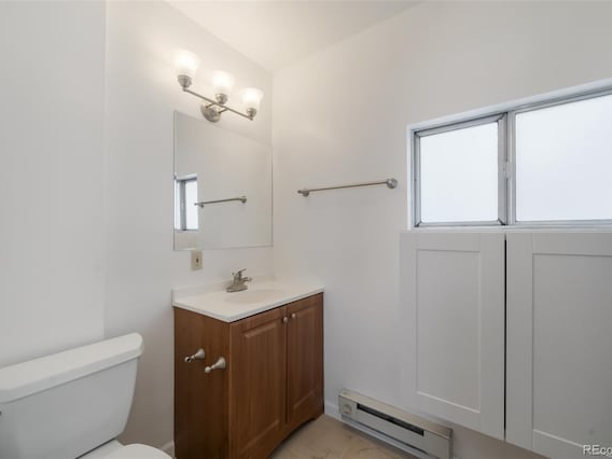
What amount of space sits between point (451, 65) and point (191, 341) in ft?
6.48

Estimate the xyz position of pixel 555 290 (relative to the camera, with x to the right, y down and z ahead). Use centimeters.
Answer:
(89, 22, 95)

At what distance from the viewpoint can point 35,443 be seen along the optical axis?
0.87 metres

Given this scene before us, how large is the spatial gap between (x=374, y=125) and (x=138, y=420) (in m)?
2.04

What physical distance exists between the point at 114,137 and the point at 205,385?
1.26 m

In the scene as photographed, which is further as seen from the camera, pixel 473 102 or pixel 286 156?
pixel 286 156

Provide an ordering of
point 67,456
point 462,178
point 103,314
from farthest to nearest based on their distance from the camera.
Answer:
point 462,178, point 103,314, point 67,456

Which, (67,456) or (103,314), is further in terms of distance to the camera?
(103,314)

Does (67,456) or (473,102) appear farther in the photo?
(473,102)

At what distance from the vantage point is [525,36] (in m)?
1.22

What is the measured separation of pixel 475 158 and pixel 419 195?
34cm

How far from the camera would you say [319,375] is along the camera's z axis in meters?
1.80

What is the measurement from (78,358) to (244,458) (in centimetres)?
86

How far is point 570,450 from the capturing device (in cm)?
92

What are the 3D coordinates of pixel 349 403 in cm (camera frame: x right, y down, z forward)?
(27, 106, 164)

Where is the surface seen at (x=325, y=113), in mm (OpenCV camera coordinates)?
(137, -788, 1836)

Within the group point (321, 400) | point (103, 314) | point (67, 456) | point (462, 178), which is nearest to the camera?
point (67, 456)

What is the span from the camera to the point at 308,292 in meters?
1.70

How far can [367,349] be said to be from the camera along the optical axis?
5.42ft

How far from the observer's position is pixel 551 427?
95cm

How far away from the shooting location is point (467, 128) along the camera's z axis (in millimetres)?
1500

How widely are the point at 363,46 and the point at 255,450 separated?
2346 mm

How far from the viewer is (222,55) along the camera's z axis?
176cm
